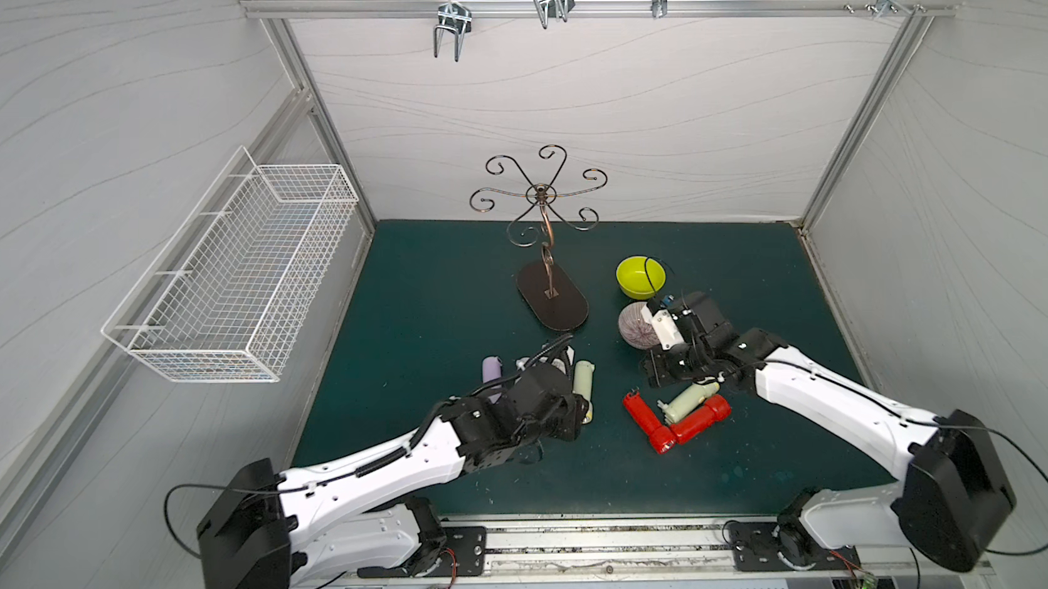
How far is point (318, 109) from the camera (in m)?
0.971
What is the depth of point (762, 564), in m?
0.736
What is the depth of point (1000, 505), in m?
0.446
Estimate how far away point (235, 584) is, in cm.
40.5
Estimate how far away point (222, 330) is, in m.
0.658
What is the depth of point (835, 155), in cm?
110.0
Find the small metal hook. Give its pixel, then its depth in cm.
(659, 4), 79.3 cm
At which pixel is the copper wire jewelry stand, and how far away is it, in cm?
(540, 192), 84.2 cm
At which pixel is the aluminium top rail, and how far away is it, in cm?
(251, 5), 78.4 cm
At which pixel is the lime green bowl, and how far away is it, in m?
(635, 274), 1.097 m
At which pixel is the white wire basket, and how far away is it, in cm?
(228, 296), 69.7 cm
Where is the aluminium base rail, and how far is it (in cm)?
(750, 546), 74.9 cm
